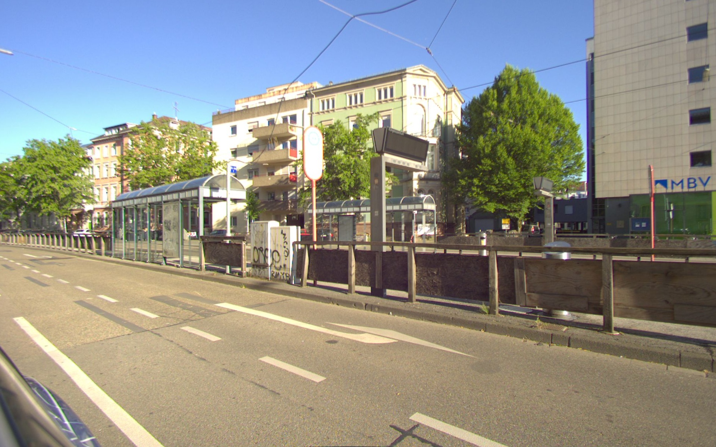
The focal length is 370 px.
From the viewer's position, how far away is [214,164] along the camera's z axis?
4469cm

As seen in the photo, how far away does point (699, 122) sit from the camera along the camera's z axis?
29.3m

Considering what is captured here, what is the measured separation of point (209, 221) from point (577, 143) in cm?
5230

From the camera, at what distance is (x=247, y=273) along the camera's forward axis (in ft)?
33.9

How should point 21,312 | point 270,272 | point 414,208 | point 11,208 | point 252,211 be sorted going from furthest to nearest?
point 11,208, point 252,211, point 414,208, point 270,272, point 21,312

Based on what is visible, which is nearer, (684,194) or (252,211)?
(684,194)

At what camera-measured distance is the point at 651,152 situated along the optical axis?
3120cm

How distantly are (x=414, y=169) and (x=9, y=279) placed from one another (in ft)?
41.6

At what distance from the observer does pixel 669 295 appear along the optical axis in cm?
425

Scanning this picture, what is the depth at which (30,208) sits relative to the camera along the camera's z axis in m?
61.3

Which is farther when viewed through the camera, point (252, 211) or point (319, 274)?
point (252, 211)

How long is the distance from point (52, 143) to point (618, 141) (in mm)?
74173

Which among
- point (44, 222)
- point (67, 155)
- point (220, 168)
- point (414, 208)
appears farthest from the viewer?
point (44, 222)

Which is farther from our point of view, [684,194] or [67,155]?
[67,155]

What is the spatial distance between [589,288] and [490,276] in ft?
4.16

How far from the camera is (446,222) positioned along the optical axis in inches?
1582

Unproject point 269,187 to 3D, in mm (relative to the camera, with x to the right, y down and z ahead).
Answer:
(-9453, -3816, 42193)

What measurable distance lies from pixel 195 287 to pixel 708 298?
31.2 ft

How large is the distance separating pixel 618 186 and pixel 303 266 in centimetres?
3473

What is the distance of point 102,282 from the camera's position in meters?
10.3

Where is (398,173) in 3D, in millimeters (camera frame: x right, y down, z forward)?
(4447, -4603, 35968)

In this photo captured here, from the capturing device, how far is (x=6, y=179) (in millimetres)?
60095

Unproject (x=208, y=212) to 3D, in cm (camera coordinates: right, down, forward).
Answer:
(-2361, -148, 6109)
